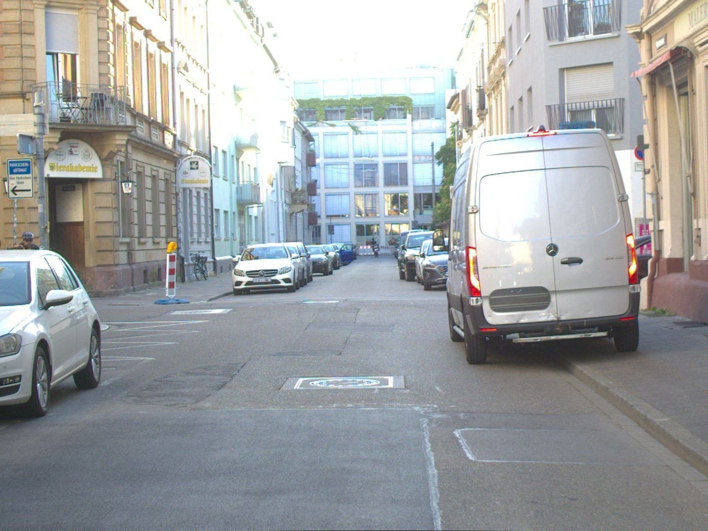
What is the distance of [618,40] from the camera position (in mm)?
38870

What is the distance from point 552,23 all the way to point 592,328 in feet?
84.5

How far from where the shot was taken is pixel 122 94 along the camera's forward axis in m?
40.7

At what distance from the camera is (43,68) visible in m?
39.1

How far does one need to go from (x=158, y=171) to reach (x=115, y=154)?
21.2ft

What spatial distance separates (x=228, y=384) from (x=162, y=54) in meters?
33.7

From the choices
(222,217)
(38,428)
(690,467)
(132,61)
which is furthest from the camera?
(222,217)

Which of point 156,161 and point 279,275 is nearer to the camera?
point 279,275

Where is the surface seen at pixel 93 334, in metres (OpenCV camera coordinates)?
(-2.54, 0.67, 14.86)

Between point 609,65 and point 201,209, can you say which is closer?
point 609,65

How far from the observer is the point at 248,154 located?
7488 centimetres

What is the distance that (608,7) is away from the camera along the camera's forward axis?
39.5 metres

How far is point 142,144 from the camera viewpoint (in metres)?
43.5

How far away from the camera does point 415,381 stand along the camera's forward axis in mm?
15686

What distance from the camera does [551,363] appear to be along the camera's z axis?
17.6 meters

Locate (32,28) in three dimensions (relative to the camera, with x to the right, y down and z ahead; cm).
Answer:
(-823, -601, 3893)

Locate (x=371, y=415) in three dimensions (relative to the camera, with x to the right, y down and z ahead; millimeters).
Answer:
(145, 1223, 12452)

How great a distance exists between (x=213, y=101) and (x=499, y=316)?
4570cm

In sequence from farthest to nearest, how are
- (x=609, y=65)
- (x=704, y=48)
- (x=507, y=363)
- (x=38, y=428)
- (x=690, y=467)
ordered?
(x=609, y=65), (x=704, y=48), (x=507, y=363), (x=38, y=428), (x=690, y=467)

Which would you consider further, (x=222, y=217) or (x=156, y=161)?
(x=222, y=217)

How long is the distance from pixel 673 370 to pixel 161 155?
33.8m

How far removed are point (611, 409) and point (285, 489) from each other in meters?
5.03

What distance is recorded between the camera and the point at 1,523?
8.08 metres
